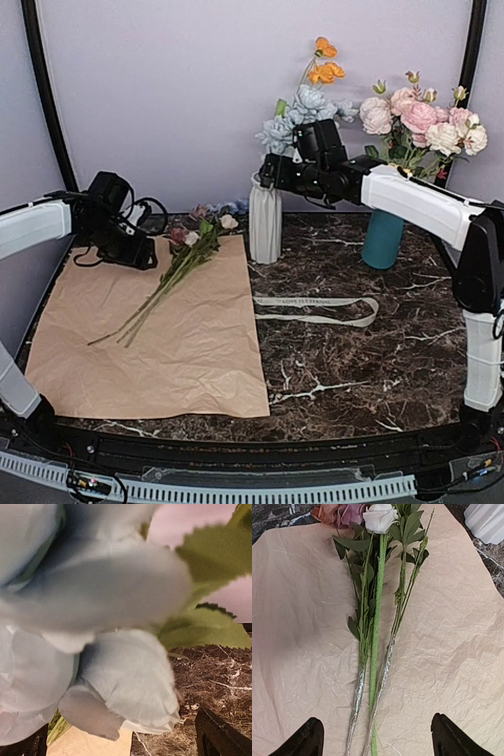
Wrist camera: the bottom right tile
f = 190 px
teleop check: sideways distance from claw to the cream bloom located at (379, 516)?
Answer:
Right: 3 mm.
up or down, tool frame, gripper line to the cream bloom located at (379, 516), how far
Answer:
Up: 124 mm.
Tell me how far into the scene the cream bloom located at (379, 516) sits, measured from the camera.
Answer:
183 mm.
